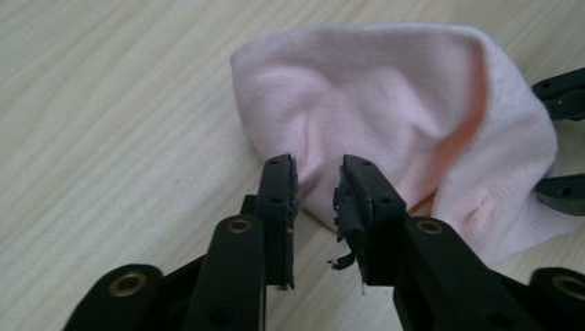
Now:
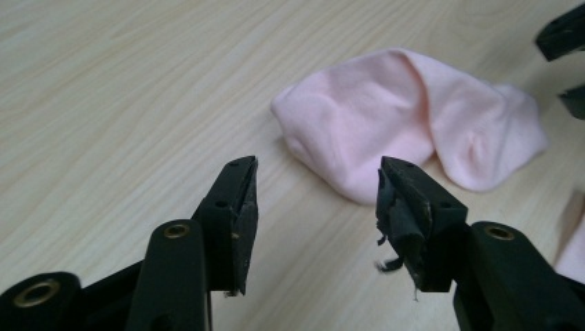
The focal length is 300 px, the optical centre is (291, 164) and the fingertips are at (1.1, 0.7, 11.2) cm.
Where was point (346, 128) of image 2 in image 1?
[332, 128]
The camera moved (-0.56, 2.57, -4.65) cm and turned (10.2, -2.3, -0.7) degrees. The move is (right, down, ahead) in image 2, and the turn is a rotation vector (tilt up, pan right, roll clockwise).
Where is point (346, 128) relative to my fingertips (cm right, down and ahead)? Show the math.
Match in image 1: (332, 128)
Lens distortion: small
Without the rotation = (332, 128) rotated by (-10.2, 2.3, 0.7) degrees = (344, 182)
Shift in y = 182 - 128 = 54 px
Pixels from centre = 182 - 164 = 18 px
Depth = (focal length × move down - pixels from centre × move ahead) / shift = (300 × 2.57 - 18 × (-4.65)) / 54 = (771 - (-83.7)) / 54 = 854.7 / 54 = 15.8 cm
Right of the camera = (x - centre x) × depth / focal length = (346 - 291) × 15.8 / 300 = 2.9 cm
Down from the camera = (y - centre y) × depth / focal length = (128 - 164) × 15.8 / 300 = -1.9 cm
From the fingertips = (right, down, depth) - fingertips = (2.9, -1.9, 15.8) - (1.1, 0.7, 11.2) = (1.8, -2.6, 4.6) cm
Between the fingers? no
